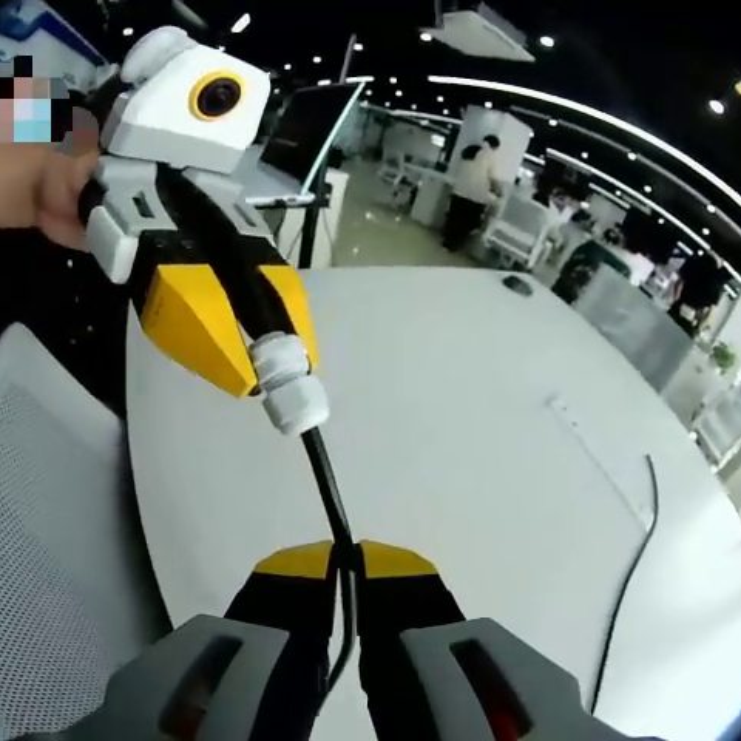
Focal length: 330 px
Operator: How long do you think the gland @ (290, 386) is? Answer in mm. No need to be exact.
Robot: around 32 millimeters
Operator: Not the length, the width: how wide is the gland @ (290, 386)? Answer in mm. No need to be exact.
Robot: around 17 millimeters
